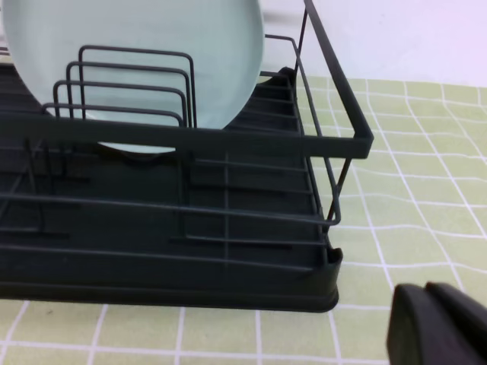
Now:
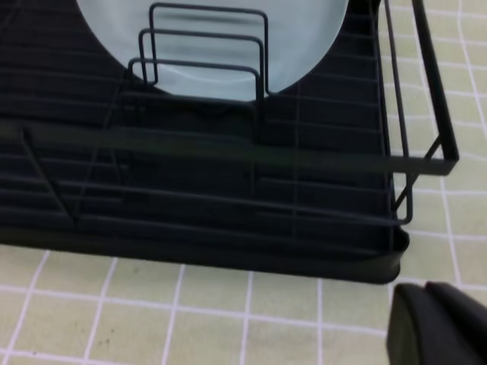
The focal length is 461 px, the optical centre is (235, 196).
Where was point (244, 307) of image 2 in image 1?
[175, 344]
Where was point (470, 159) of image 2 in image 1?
[393, 201]
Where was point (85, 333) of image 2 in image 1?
out of view
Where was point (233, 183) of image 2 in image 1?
[163, 223]
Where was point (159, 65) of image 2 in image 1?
[87, 115]
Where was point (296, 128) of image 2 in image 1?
[226, 176]
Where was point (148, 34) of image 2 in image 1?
[77, 84]
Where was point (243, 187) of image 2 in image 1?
[173, 226]
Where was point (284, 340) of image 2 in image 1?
out of view
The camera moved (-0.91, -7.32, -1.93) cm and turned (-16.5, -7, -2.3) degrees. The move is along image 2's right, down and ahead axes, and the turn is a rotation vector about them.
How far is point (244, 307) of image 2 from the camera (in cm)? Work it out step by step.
Same point in image 1: (175, 344)
Lens distortion: small
With the camera's turn undone = (175, 344) rotated by (16.5, 7, 2.3) degrees = (231, 204)
Shift in y = 204 - 307 = -103 px
Pixels from centre = 204 - 196 = 8 px
Depth = (focal length · move down - pixels from centre · move ahead) / shift = (461 · (-7.32) - 8 · (-1.93)) / (-103) = (-3374.52 - (-15.44)) / (-103) = -3359.08 / (-103) = 32.6 cm
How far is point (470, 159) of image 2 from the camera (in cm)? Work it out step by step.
Same point in image 1: (393, 201)
Lens distortion: small
With the camera's turn undone = (393, 201) rotated by (16.5, 7, 2.3) degrees = (469, 70)
Shift in y = 70 - 159 = -89 px
Pixels from centre = 70 - 196 = -126 px
Depth = (focal length · move down - pixels from centre · move ahead) / shift = (461 · (-7.32) - (-126) · (-1.93)) / (-89) = (-3374.52 - 243.18) / (-89) = -3617.7 / (-89) = 40.6 cm
